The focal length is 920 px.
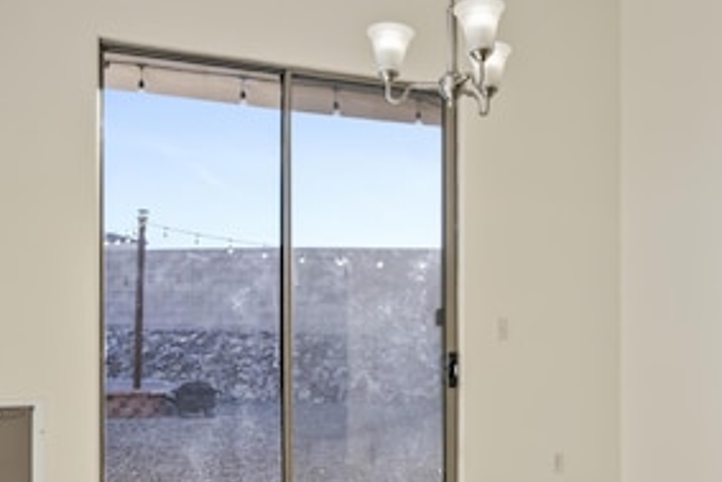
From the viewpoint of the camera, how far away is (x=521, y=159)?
494 centimetres

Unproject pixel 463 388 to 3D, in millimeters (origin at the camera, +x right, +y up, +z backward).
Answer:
(531, -768, -4696)

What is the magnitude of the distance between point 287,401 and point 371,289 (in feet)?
2.33

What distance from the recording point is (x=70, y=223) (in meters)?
4.03

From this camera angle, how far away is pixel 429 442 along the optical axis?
4.71 m

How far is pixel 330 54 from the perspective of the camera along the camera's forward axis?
4578 millimetres

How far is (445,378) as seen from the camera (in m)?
4.74

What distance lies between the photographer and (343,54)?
4.61 m

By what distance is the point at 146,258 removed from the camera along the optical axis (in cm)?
423

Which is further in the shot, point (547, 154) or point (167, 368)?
point (547, 154)

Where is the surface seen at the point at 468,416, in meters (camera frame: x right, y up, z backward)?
(0.56, -0.91, -4.69)

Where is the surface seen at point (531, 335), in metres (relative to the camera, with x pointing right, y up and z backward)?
(0.92, -0.51, -4.87)

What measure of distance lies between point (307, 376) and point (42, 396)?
121 cm

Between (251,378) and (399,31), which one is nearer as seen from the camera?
(399,31)

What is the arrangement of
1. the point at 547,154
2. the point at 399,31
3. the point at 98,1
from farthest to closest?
the point at 547,154
the point at 98,1
the point at 399,31

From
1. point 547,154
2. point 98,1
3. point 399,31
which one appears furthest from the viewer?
point 547,154

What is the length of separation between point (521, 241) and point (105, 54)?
2.22 meters

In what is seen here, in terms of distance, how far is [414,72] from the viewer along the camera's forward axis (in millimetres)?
4756

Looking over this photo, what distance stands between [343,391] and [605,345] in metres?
1.54

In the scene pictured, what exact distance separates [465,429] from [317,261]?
1.15 m

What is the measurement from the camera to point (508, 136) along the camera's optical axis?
4.92 m

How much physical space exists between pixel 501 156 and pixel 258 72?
1.32 metres
